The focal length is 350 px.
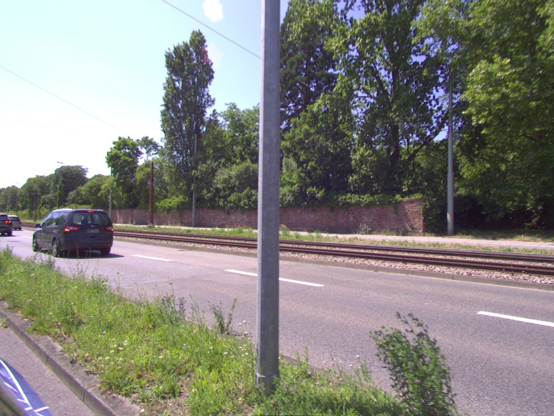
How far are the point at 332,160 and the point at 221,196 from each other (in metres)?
12.5

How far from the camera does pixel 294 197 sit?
28.6 m

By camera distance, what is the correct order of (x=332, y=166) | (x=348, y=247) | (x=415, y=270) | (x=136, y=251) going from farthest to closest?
(x=332, y=166)
(x=348, y=247)
(x=136, y=251)
(x=415, y=270)

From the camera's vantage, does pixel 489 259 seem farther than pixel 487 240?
No

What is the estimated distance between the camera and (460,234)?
21.3 metres

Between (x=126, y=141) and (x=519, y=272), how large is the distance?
53914 millimetres

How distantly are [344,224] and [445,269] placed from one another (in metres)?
15.7

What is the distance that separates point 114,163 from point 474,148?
151 feet

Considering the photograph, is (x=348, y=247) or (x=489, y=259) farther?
(x=348, y=247)

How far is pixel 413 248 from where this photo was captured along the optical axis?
16143mm

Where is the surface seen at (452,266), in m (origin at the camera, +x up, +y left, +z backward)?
(-1.60, -4.98, -9.68)

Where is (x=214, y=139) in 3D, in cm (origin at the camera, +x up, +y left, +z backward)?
(939, 885, -4933)

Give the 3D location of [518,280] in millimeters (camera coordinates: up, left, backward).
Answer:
(-1656, -5664, -7921)

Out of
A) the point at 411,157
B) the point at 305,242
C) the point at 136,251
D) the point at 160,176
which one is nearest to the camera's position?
the point at 136,251

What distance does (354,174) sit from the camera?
26387mm

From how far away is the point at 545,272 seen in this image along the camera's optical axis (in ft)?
27.0

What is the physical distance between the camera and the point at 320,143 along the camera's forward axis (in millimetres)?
27118

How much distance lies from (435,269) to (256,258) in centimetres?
635

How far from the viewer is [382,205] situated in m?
22.9

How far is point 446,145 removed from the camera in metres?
25.2

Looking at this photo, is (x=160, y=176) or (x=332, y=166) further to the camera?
(x=160, y=176)

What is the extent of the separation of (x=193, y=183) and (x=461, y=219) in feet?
95.6

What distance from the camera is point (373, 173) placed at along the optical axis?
2333 cm
